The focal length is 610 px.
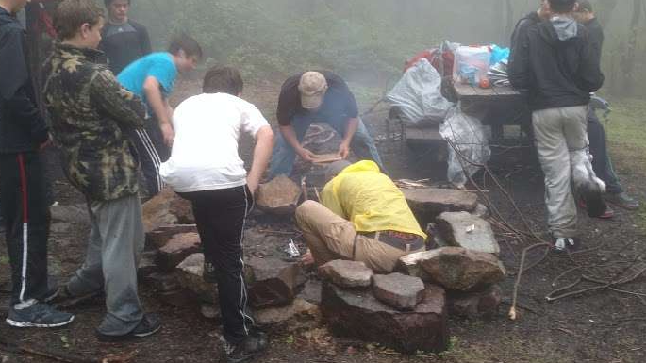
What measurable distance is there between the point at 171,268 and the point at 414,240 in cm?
171

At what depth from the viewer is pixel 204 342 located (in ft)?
12.4

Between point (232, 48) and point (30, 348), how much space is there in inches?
508

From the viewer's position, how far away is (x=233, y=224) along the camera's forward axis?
340 cm

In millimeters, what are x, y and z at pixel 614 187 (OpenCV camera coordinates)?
(2991, 57, 6218)

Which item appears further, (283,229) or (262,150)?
(283,229)

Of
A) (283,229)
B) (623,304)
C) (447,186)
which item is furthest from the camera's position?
(447,186)

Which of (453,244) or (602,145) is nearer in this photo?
(453,244)

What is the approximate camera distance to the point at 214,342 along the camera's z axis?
12.4 ft

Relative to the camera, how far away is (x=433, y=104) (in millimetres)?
7378

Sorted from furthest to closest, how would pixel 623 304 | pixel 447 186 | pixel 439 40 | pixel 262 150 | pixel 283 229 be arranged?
pixel 439 40 → pixel 447 186 → pixel 283 229 → pixel 623 304 → pixel 262 150

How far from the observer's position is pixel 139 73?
16.8 feet

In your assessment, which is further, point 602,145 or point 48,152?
point 48,152

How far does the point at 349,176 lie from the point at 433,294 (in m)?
1.11

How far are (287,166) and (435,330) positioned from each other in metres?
3.12

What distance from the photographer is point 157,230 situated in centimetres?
468

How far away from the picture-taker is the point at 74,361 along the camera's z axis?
343cm

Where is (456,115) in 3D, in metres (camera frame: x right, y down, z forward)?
(1.51, -0.75, 6.83)

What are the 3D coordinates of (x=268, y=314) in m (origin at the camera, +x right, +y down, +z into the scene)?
(-0.34, 0.83, 3.85)

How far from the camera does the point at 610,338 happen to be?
389 centimetres

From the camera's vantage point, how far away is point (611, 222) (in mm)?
5807

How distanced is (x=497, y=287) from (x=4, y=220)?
10.9 feet

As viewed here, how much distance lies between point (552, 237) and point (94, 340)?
3847mm
